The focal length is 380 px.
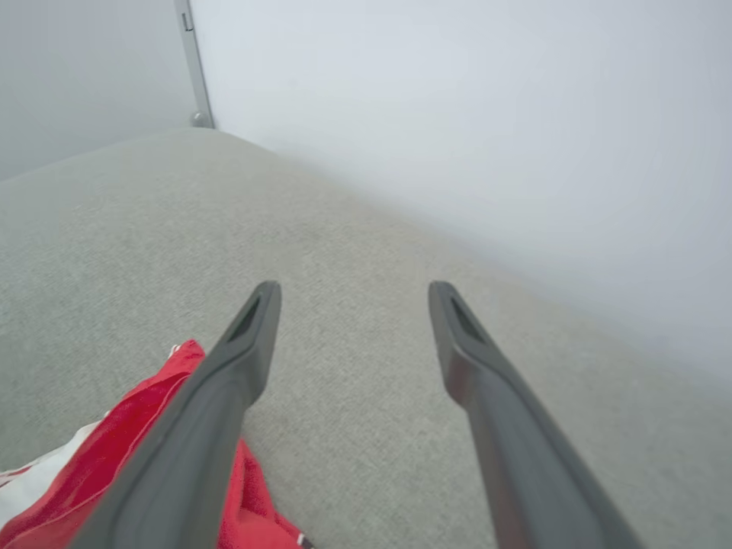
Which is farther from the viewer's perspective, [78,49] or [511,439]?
[78,49]

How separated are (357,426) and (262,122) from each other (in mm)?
786

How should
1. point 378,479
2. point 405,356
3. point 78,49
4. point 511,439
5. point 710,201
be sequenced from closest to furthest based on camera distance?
point 511,439
point 378,479
point 405,356
point 710,201
point 78,49

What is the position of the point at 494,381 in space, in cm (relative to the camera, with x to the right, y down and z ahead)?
(2.5, 2.1, 7.5)

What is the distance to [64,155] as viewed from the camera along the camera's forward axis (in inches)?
30.79

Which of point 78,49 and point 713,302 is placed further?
point 78,49

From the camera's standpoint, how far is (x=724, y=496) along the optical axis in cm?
24.7

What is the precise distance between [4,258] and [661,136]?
695 mm

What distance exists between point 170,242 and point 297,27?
0.49 metres

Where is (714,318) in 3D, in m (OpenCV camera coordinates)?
(0.407, 0.051, 0.436)

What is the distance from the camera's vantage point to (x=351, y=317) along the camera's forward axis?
1.080 feet

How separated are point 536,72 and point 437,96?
139 mm

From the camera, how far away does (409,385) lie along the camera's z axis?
11.19 inches

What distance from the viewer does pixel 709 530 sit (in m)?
0.23

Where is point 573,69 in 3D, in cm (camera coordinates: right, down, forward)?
(23.2, -23.1, 41.6)

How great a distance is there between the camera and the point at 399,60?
55.0 centimetres

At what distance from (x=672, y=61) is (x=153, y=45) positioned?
0.96 m

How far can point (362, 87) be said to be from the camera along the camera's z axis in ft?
2.02

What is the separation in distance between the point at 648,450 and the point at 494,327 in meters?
0.14

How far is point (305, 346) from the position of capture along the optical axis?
301 mm

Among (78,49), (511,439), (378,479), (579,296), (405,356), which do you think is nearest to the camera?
(511,439)

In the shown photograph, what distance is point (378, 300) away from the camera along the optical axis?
349mm

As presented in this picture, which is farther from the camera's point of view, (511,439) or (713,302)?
(713,302)
